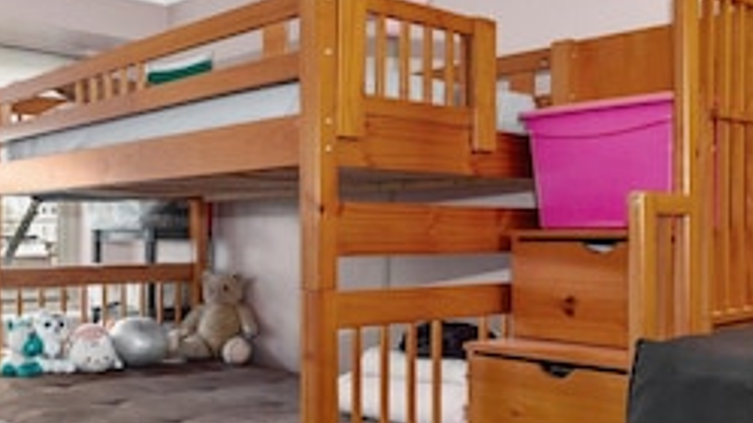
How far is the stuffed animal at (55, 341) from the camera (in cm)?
363.5
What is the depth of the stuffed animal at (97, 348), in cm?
363.3
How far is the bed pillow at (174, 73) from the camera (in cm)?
319.4
